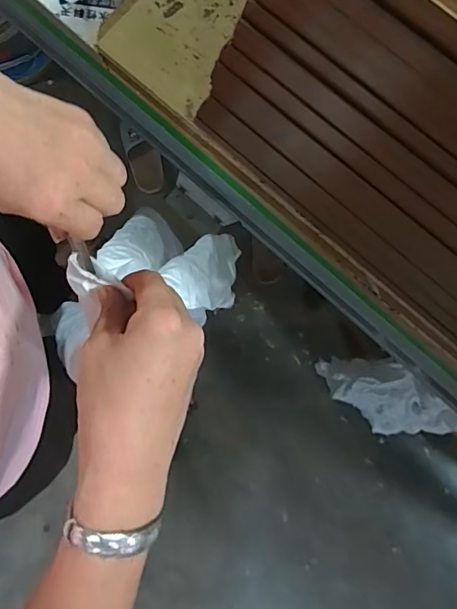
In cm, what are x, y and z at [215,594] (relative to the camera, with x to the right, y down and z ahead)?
(-5.5, 63.3, 138.2)

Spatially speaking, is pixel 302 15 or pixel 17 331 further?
pixel 17 331

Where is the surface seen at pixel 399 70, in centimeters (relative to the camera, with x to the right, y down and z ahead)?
(7.1, -9.8, 18.0)

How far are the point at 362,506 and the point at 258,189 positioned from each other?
115.8cm

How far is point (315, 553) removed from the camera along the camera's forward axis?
1.390 meters

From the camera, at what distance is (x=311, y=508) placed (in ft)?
4.542

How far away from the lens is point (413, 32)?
15.9 cm

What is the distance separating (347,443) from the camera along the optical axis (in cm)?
138.3

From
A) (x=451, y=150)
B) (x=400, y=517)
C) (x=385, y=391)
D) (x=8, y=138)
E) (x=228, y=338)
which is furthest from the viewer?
(x=400, y=517)

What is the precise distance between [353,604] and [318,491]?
25.3 cm

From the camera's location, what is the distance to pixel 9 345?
0.372 m

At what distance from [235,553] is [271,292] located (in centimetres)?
61.9

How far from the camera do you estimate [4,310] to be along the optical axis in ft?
1.233

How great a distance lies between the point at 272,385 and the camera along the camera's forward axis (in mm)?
1357

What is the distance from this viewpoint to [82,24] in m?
0.379

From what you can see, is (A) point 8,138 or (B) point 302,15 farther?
(A) point 8,138

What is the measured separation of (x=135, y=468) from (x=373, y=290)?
26.9cm

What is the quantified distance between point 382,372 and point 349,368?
7.4cm

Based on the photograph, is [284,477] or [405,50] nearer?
[405,50]

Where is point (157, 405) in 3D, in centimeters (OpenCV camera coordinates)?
(-4.2, 4.8, 28.2)

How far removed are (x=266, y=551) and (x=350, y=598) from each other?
22.3 centimetres

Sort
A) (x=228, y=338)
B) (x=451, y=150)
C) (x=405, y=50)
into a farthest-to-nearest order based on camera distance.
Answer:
(x=228, y=338), (x=451, y=150), (x=405, y=50)

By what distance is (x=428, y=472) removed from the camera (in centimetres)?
141.9
